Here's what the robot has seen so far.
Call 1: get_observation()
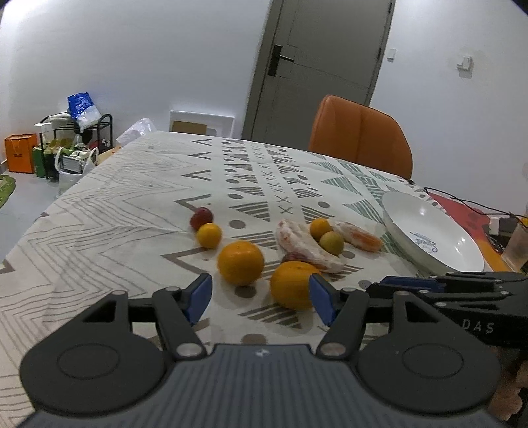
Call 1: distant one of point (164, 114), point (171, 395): Point (164, 114).
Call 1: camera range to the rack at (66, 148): 130.9 cm.
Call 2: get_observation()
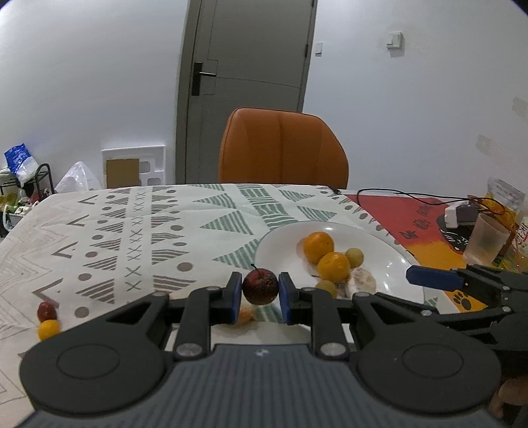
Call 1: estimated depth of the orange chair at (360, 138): 82.5 cm.
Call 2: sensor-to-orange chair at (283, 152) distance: 81.0 cm.
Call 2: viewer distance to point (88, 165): 136.4 cm.
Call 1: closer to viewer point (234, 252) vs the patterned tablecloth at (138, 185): Point (234, 252).
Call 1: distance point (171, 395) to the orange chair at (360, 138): 93.7 cm.
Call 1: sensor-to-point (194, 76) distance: 140.2 cm.
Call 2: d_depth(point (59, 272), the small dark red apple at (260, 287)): 8.4 cm.
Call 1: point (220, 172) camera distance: 36.6 cm.
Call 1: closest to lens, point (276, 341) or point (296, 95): Point (276, 341).
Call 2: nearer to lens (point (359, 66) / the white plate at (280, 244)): The white plate at (280, 244).
